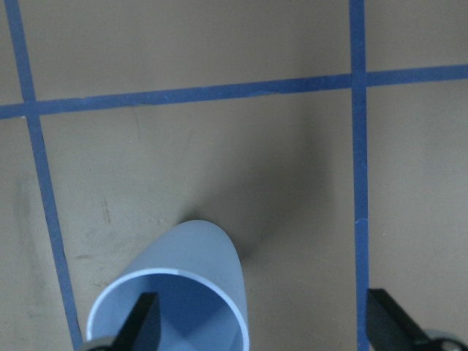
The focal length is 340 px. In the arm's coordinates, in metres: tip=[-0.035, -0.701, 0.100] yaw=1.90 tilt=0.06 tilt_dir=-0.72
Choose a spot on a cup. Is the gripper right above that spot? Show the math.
Cup: at (172, 292)
Spot straight below the gripper: (257, 233)
Gap right in the image ≈ -0.061 m
Gap up in the image ≈ -0.034 m
Image right, in the arm's axes = (cos(yaw), sin(yaw)) = (cos(1.90), sin(1.90)) = (-0.323, 0.946)
Image up, in the arm's axes = (-sin(yaw), cos(yaw)) = (-0.946, -0.323)
Move = gap right · image right + gap up · image up = -0.061 · (-0.323, 0.946) + (-0.034) · (-0.946, -0.323) = (0.052, -0.047) m
Goal = tip + move = (-0.035, -0.701) + (0.052, -0.047) = (0.017, -0.748) m
Length of the move = √(0.052² + (-0.047)²) = 0.070 m
Lined up (within 0.02 m)? 0.070 ≥ 0.02, so no
